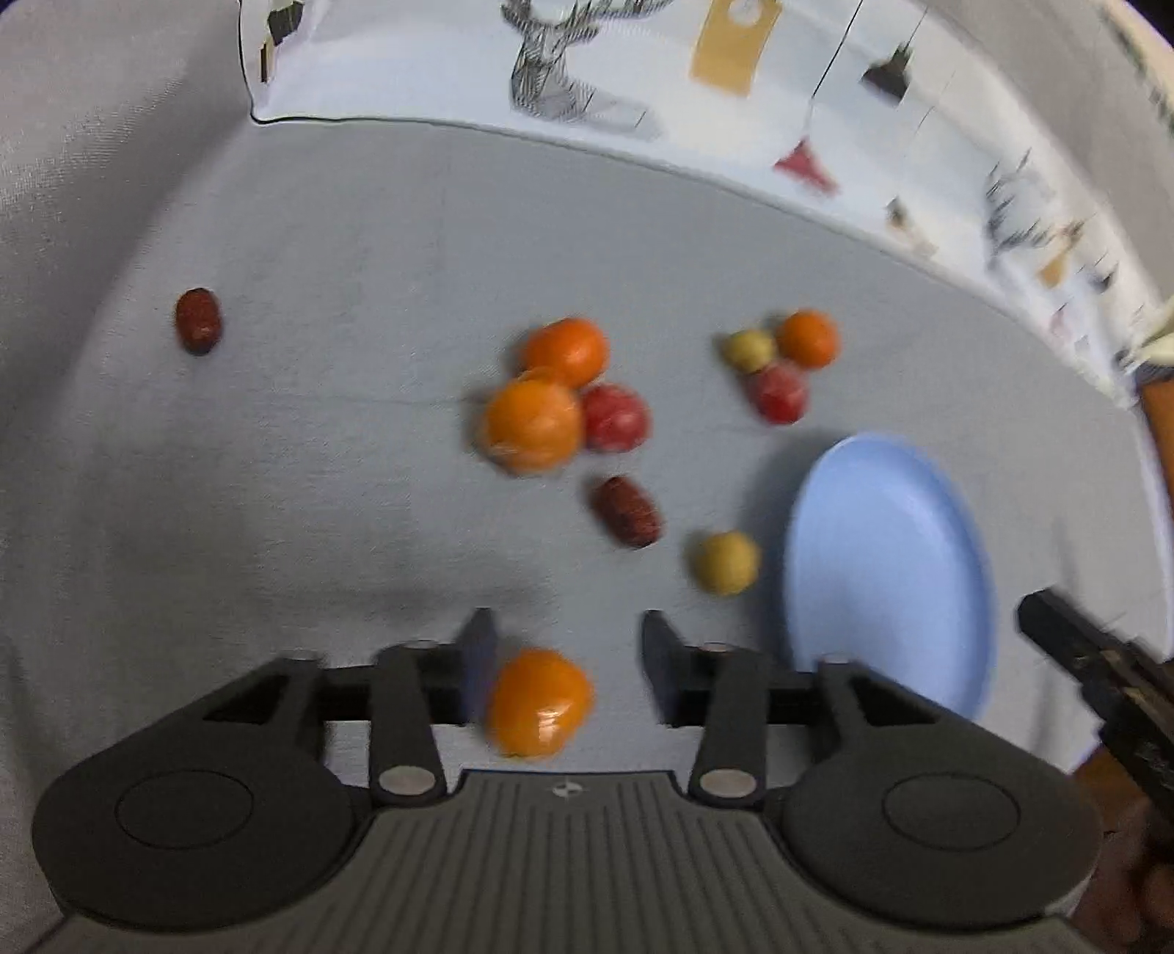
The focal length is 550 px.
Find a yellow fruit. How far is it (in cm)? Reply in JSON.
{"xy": [727, 561], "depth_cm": 24.4}
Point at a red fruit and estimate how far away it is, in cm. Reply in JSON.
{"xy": [617, 422], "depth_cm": 24.2}
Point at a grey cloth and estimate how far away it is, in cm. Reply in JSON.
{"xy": [197, 518], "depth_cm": 19.1}
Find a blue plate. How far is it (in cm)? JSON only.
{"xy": [886, 581], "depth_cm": 29.6}
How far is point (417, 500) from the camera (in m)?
0.23
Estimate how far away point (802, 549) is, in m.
0.28
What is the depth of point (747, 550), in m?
0.25
